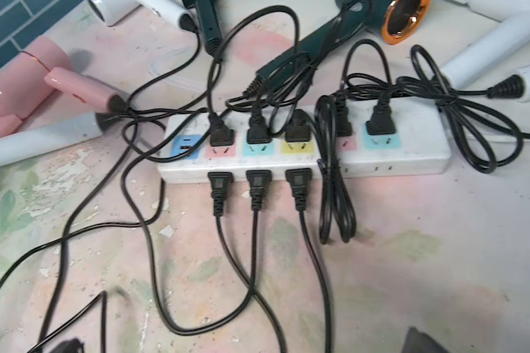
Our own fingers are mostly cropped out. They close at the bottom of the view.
Measured from the fingertips, the black plug located at (258, 176) is 24.8 cm away.
The fingertips would draw even with the power strip after a forward move of 22.4 cm.
The lateral correction needed for the power strip is to the right.
